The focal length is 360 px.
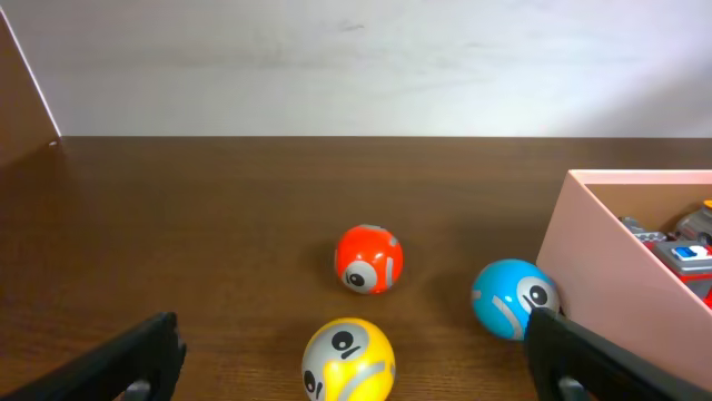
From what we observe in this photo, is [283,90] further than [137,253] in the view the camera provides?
Yes

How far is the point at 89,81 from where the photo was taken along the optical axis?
1.935 ft

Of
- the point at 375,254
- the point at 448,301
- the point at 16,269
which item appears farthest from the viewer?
the point at 16,269

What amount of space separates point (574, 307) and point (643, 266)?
0.280 ft

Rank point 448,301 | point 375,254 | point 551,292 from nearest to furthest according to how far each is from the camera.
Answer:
1. point 551,292
2. point 375,254
3. point 448,301

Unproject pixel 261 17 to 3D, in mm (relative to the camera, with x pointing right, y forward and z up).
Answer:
(-141, 528, 270)

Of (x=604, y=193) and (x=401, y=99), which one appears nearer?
(x=604, y=193)

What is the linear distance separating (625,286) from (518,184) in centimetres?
27.0

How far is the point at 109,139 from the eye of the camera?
62.5 centimetres

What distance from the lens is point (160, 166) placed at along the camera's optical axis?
0.536 metres

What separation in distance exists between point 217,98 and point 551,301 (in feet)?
1.835

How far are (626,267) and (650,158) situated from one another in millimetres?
426

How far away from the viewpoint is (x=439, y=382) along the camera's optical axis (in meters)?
0.249

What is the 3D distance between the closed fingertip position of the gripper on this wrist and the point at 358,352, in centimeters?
12.2

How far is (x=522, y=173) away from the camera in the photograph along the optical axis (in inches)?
19.75

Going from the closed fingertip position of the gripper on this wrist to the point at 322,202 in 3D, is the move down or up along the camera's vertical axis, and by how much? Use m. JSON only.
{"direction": "up", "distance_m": 0.033}

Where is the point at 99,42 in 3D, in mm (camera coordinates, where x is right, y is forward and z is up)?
(-402, 556, 247)

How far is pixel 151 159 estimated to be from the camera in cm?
55.5

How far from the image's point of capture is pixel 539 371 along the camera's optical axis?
89mm

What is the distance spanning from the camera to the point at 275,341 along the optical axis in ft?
0.917

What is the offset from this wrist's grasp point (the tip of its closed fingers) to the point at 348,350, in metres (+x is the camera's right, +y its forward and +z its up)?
(-0.004, 0.111, -0.051)

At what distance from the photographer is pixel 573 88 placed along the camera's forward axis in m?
0.562

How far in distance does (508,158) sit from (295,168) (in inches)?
12.56

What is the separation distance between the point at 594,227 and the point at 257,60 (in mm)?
506

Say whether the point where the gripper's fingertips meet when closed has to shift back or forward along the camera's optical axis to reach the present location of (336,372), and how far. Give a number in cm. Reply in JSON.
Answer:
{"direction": "forward", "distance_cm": 10.4}

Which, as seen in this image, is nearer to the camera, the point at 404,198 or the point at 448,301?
the point at 448,301

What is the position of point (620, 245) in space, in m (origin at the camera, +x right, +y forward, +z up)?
(0.167, 0.228, -0.028)
